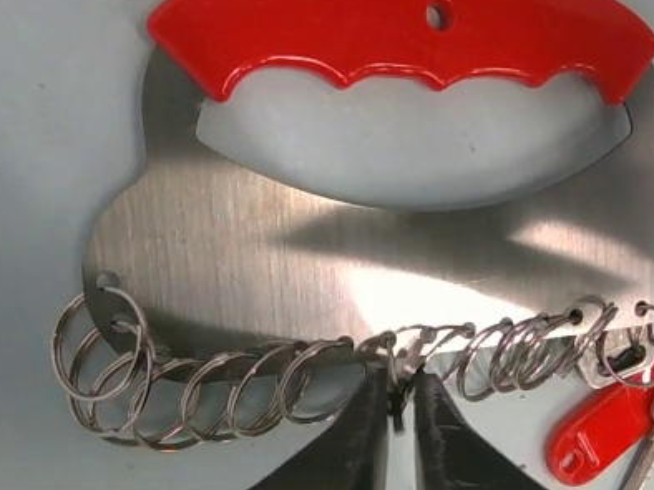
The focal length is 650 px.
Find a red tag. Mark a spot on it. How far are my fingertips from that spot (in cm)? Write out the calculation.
Where the fingertips would meet: pixel (397, 389), depth ≈ 14.9 cm
Red tag: pixel (611, 419), depth ≈ 18.4 cm
Forward = object depth - fingertip depth = 18.4 - 14.9 = 3.5 cm
Right of the fingertips ≈ 6.0 cm
Down from the fingertips ≈ 1.3 cm
Distance = √(forward² + right² + down²) = √(3.5² + 6.0² + 1.3²) = 7.1 cm
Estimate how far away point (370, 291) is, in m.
0.149
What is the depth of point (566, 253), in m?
0.164
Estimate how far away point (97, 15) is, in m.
0.121
